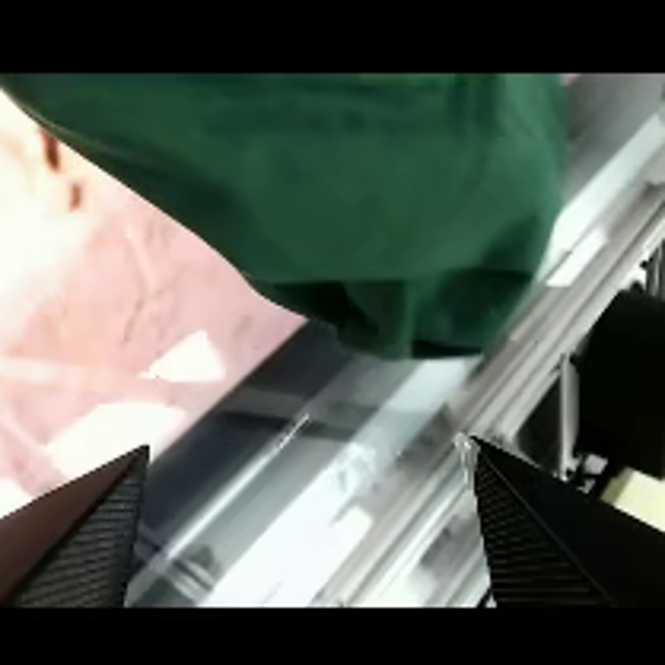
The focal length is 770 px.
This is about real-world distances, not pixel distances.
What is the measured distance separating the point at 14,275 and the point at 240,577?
0.645ft

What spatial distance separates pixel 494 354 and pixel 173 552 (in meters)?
0.268

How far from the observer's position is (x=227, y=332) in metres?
0.337

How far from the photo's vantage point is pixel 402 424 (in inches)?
17.66

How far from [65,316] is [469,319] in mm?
151

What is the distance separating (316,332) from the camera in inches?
15.25

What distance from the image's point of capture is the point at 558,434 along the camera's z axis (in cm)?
61.7

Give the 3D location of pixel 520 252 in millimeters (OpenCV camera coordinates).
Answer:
(68, -29, 282)

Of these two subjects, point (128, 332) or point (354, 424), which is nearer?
point (128, 332)

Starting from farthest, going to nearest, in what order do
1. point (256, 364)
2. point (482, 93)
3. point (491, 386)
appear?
point (491, 386), point (256, 364), point (482, 93)

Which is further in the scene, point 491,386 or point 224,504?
point 491,386

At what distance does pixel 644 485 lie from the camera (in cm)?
75.4

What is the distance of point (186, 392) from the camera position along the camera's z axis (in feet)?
1.078

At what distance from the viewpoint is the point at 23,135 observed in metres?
0.238

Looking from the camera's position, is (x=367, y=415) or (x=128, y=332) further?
(x=367, y=415)

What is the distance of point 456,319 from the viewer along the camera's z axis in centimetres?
29.9

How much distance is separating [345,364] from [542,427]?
25.7cm

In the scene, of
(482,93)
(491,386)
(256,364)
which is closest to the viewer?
(482,93)

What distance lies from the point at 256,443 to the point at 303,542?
68 millimetres

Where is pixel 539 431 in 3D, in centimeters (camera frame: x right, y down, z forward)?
(16.4, 7.8, 61.1)

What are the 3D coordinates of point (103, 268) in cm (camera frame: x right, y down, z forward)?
(-8.3, -2.3, 27.7)

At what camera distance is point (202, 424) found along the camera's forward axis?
0.343 metres

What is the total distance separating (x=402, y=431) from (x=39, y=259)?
254 mm
